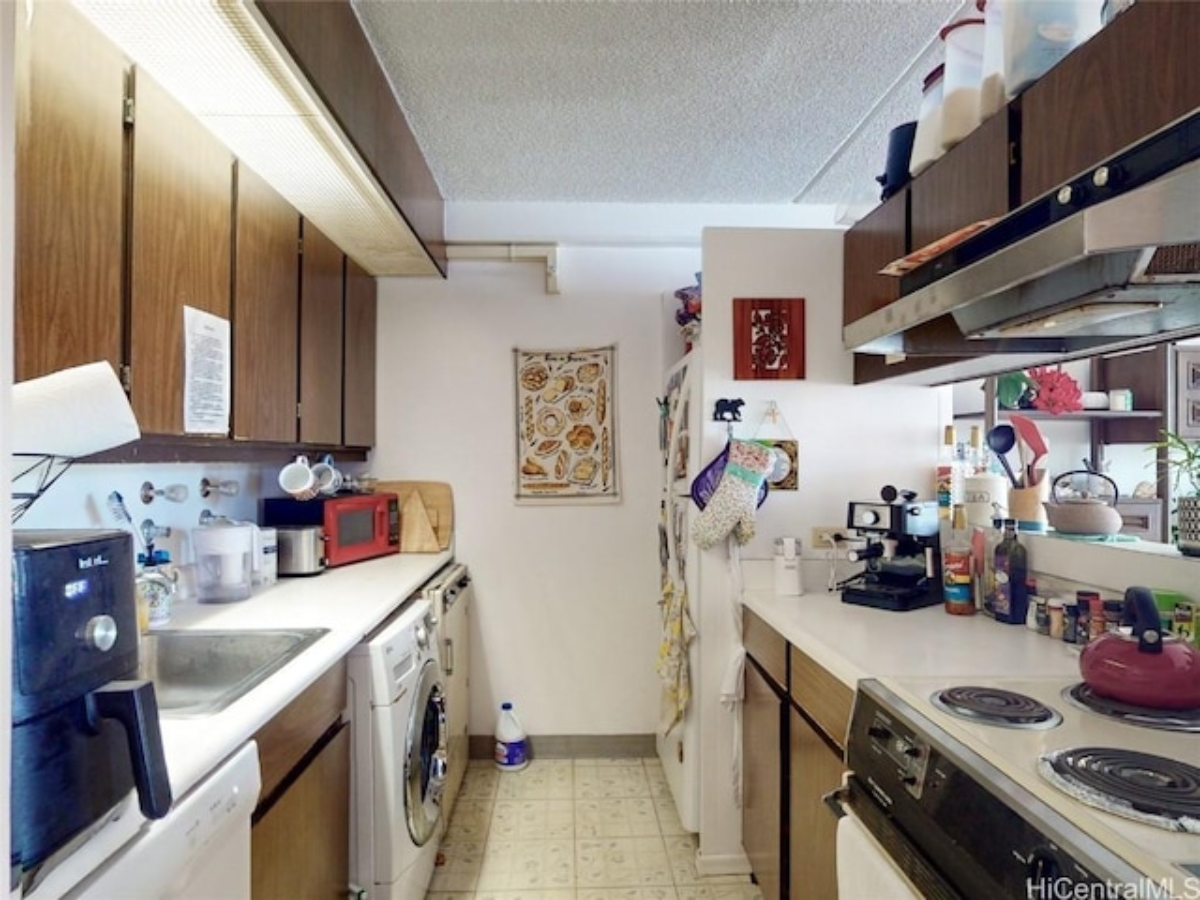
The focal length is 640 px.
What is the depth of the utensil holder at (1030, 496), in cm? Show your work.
Endpoints: (1041, 469), (1039, 531)
Physical span ≈ 17.5 cm
Span in pixels = √((1041 - 1039)² + (531 - 469)²) = 62 px
Distance from the camera = focal length · physical span / span in pixels = 640 · 17.5 / 62 = 180.6 cm
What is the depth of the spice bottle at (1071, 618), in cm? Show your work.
Endpoints: (1075, 599), (1073, 643)
Physical span ≈ 10.3 cm
Span in pixels = √((1075 - 1073)² + (643 - 599)²) = 44 px
Distance from the camera = focal length · physical span / span in pixels = 640 · 10.3 / 44 = 149.8 cm
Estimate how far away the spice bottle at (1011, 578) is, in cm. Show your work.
Endpoints: (1009, 518), (1009, 624)
Physical span ≈ 27.4 cm
Span in pixels = 624 - 518 = 106 px
Distance from the camera = focal length · physical span / span in pixels = 640 · 27.4 / 106 = 165.4 cm
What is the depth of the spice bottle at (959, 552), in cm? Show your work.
Endpoints: (954, 505), (960, 614)
Physical span ≈ 30.7 cm
Span in pixels = √((960 - 954)² + (614 - 505)²) = 109 px
Distance from the camera = focal length · physical span / span in pixels = 640 · 30.7 / 109 = 180.3 cm
